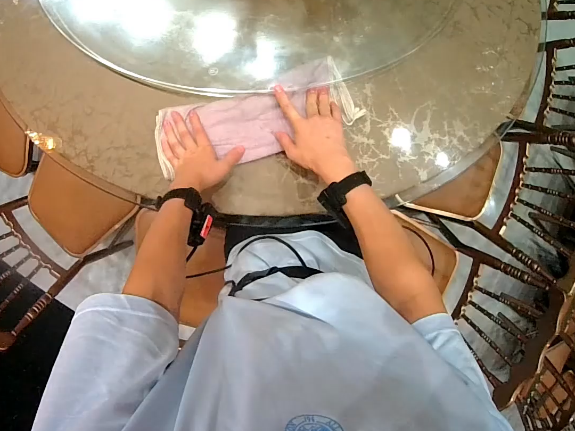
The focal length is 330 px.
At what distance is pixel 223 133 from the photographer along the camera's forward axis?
0.540m

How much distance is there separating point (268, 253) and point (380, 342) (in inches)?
10.08

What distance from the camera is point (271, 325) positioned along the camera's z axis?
1.001 feet

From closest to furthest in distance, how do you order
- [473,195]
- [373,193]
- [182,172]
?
[373,193] < [182,172] < [473,195]

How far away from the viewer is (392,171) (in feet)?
1.946

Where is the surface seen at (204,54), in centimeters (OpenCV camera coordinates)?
(-14.1, -29.4, 53.3)

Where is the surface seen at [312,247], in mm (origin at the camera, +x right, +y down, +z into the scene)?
(41, 51, 528)

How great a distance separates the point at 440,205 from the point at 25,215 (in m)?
1.603

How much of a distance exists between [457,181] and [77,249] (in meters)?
1.219

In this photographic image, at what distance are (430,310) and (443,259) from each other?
29.33 inches

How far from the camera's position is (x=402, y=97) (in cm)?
56.2

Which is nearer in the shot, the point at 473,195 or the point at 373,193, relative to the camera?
the point at 373,193

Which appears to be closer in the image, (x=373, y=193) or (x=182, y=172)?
(x=373, y=193)

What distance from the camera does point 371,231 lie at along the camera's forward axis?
0.399 m

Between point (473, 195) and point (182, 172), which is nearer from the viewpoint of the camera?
point (182, 172)

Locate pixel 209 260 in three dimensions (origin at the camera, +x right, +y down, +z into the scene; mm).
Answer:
(-227, 134, 944)

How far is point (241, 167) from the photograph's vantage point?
22.56 inches

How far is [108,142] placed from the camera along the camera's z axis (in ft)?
1.775

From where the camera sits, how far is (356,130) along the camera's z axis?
1.884ft

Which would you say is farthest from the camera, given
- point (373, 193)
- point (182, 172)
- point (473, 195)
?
point (473, 195)

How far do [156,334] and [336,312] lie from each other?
0.193 meters

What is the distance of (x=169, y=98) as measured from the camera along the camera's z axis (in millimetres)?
527

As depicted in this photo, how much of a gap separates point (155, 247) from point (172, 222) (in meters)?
0.046
